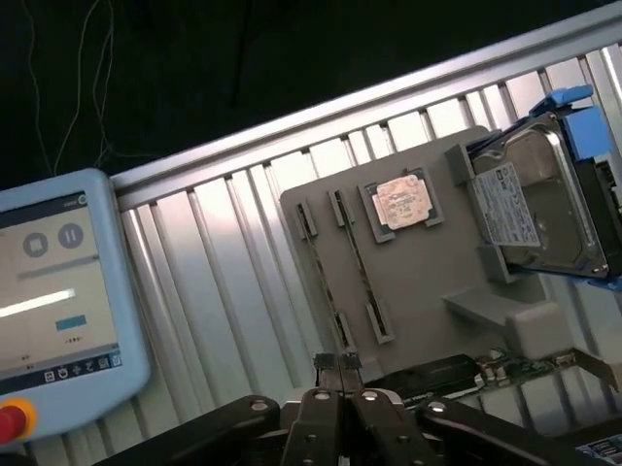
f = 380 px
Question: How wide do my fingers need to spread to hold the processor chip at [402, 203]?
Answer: 4.9 centimeters

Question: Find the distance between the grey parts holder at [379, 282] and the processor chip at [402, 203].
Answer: 7.6 centimeters

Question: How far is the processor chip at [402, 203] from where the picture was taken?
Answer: 34.7 centimeters

